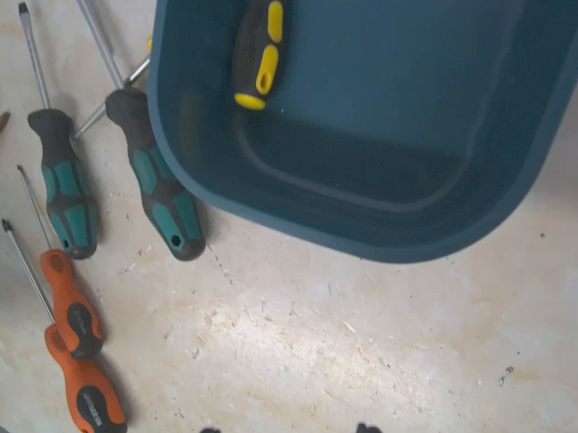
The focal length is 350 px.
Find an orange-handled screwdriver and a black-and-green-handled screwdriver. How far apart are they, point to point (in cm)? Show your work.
Orange-handled screwdriver: pixel (92, 398), depth: about 26.0 cm
Black-and-green-handled screwdriver: pixel (67, 185), depth: about 24.6 cm
Gap across the image: about 14.4 cm
Depth gap = 26.0 - 24.6 = 1.4 cm
Distance = sqrt(gap across the image^2 + depth gap^2) = sqrt(14.4^2 + 1.4^2) = 14.5 cm
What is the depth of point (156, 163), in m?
0.215
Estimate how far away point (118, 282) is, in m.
0.272
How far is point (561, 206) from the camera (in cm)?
17.3
